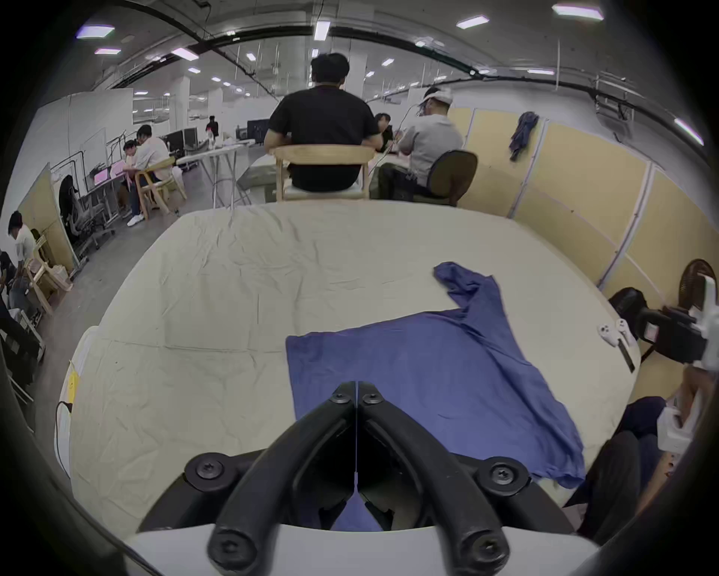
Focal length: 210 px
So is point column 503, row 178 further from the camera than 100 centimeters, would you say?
Yes.
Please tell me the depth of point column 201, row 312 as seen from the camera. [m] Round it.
Point column 201, row 312 appears at a camera distance of 0.35 meters.
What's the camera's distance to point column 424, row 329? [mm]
From where the picture was taken, point column 424, row 329 is about 389 millimeters away.
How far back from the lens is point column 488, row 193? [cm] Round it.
Point column 488, row 193 lies at roughly 174 centimeters from the camera.
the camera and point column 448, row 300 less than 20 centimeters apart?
No.
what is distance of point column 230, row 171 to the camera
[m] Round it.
From where the picture was taken, point column 230, row 171 is about 1.27 meters away.
